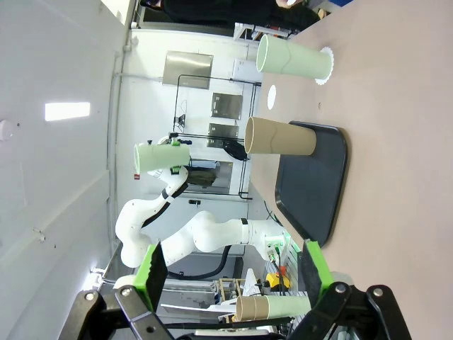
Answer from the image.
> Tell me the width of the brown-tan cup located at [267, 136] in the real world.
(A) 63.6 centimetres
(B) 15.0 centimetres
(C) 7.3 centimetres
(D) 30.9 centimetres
C
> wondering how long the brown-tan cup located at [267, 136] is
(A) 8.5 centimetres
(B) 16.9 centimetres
B
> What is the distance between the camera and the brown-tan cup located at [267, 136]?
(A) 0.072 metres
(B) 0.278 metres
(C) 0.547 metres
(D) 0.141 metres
C
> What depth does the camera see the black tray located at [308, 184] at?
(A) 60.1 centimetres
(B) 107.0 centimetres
A
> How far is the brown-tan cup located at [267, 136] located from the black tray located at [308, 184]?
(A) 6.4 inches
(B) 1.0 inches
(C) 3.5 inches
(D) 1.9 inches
A
